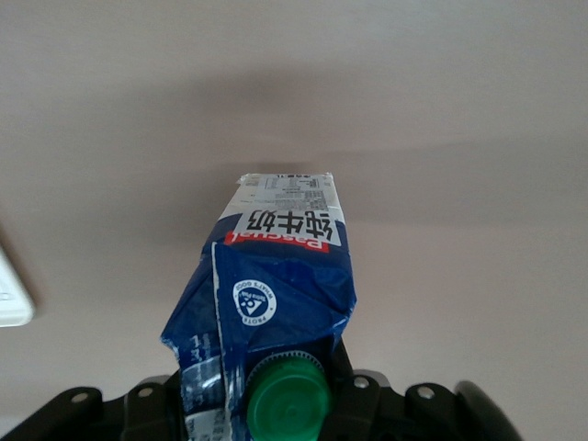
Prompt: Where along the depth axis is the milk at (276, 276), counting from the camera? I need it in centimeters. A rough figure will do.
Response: 13 centimeters

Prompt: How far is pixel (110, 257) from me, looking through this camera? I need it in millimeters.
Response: 438 millimeters

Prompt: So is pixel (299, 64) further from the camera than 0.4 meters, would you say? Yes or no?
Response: no

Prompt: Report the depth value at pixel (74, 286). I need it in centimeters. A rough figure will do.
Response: 46 centimeters

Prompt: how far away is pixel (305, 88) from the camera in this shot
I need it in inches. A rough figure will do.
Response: 13 inches

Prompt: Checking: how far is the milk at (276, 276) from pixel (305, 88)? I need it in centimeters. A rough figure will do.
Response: 24 centimeters

